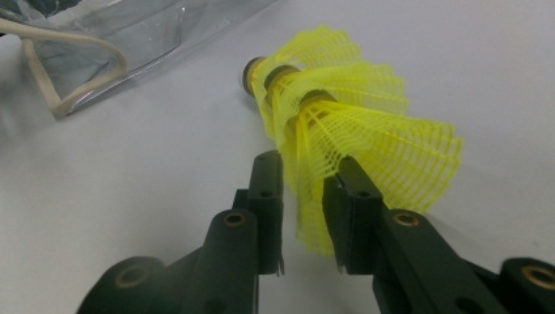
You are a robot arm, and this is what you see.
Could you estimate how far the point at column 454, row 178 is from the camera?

13 centimetres

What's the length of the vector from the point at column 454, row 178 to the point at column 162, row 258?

14 centimetres

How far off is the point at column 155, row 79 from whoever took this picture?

24 centimetres

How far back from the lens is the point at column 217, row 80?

22 centimetres

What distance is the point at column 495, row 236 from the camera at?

12 centimetres

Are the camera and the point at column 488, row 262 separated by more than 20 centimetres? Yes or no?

no

